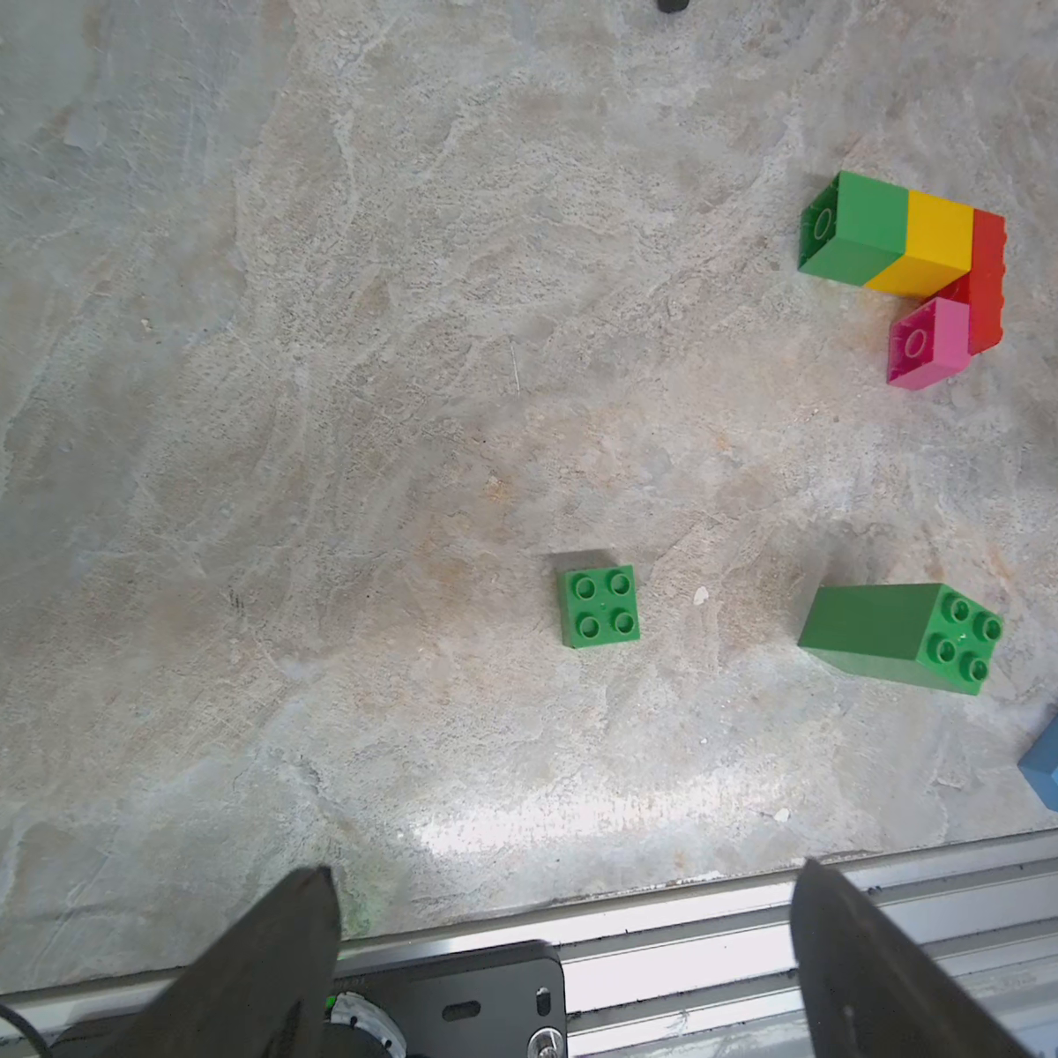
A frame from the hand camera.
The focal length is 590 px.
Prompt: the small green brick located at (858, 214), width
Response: 2.0 inches

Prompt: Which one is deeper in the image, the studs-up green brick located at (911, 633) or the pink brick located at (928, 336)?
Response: the pink brick

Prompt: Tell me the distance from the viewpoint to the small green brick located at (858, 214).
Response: 11.1 inches

